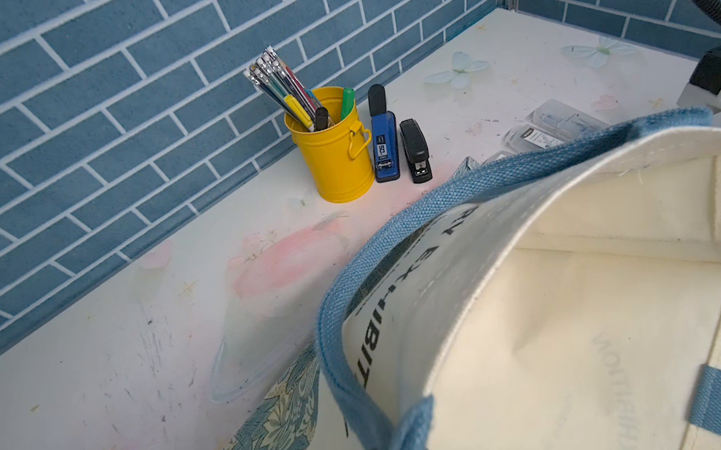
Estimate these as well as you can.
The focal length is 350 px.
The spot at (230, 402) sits 38.1 centimeters from the camera.
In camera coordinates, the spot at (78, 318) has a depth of 52.3 centimeters.
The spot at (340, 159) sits 47.2 centimeters from the camera.
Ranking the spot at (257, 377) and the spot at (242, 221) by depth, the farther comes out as the spot at (242, 221).
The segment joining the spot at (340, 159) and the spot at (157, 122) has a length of 26.4 centimeters.
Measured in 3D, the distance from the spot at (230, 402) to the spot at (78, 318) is 29.6 centimeters.
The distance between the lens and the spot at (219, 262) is 51.5 centimeters.
